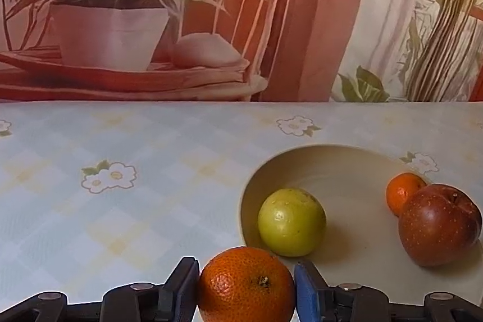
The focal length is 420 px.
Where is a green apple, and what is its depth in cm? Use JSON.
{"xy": [291, 215], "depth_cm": 27.0}
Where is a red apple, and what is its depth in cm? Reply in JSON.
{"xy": [441, 223], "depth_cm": 26.5}
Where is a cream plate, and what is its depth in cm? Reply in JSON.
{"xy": [363, 250], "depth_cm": 30.4}
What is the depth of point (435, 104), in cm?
54.4
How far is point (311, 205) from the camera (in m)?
0.275
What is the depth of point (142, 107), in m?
0.413
